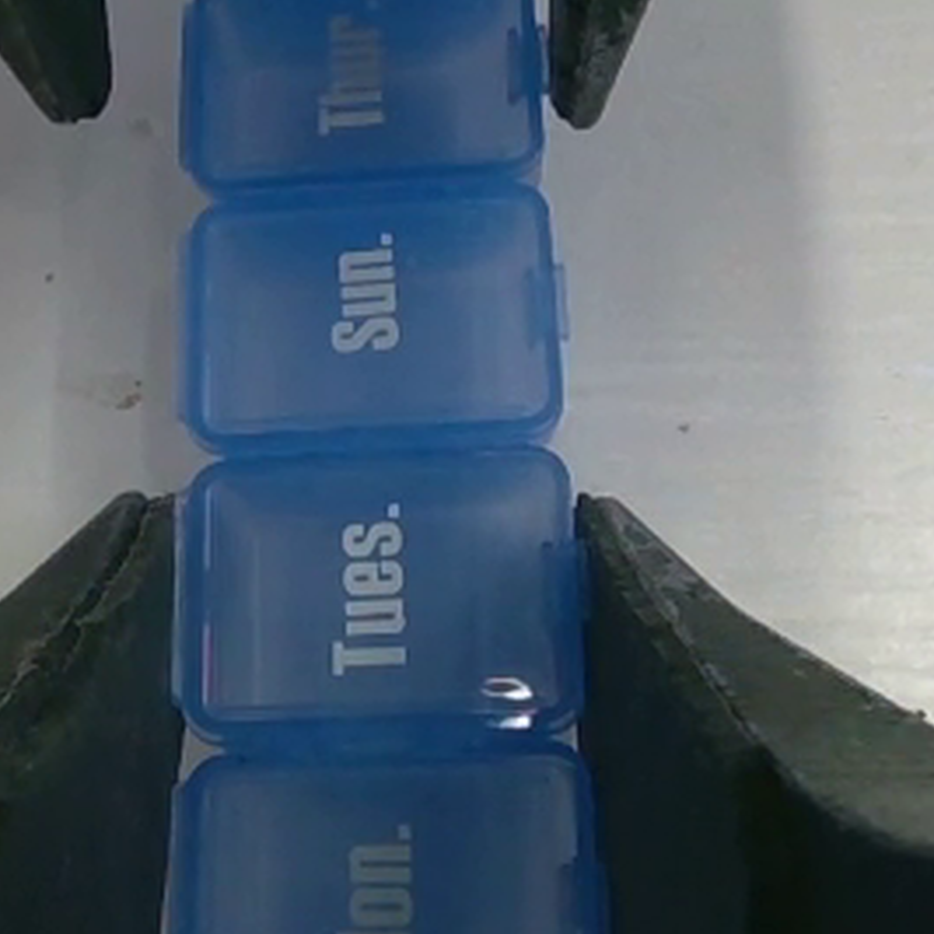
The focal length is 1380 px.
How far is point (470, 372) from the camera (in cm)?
13.9
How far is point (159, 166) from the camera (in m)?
0.178
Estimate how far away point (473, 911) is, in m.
0.122
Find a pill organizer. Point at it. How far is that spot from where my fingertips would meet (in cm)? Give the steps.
Where the fingertips would meet: pixel (383, 534), depth ≈ 14.9 cm
Pill organizer: pixel (376, 914), depth ≈ 12.3 cm
Forward = object depth - fingertip depth = 12.3 - 14.9 = -2.6 cm
Right of the fingertips ≈ -0.1 cm
Down from the fingertips ≈ 3.1 cm
Total distance = √(forward² + right² + down²) = √((-2.6)² + (-0.1)² + 3.1²) = 4.0 cm
